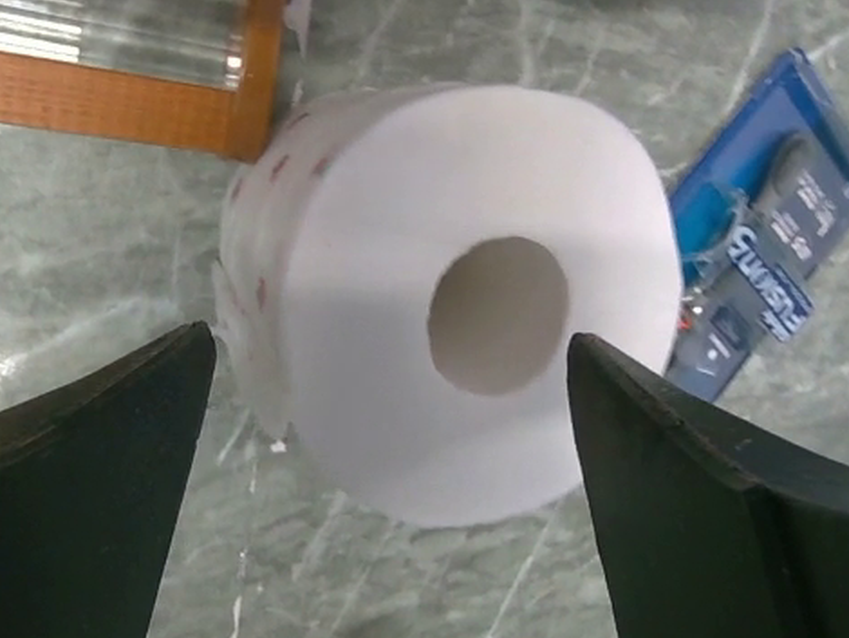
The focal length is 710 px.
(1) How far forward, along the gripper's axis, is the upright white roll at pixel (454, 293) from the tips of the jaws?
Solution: 2.3 centimeters
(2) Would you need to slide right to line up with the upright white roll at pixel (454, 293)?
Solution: yep
